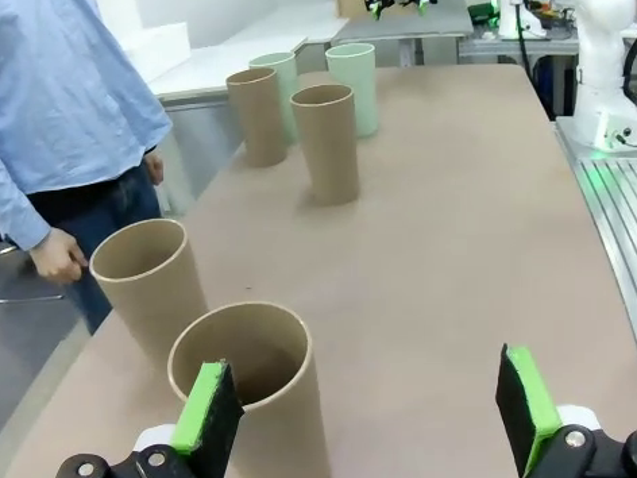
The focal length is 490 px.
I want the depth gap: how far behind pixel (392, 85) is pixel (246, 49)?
63.9 centimeters.
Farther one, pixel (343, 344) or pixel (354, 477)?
Pixel (343, 344).
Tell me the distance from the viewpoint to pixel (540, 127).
82.9 centimeters.
